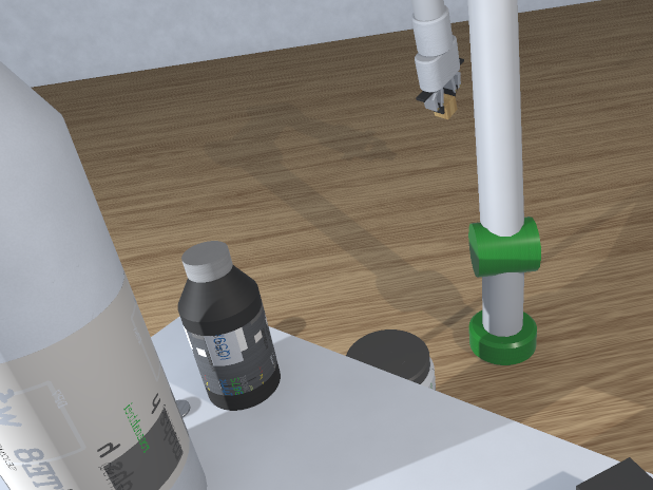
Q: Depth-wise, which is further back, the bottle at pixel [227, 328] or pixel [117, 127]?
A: pixel [117, 127]
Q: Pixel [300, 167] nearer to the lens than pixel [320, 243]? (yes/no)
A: no
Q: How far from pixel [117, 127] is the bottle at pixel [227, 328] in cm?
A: 169.4 cm
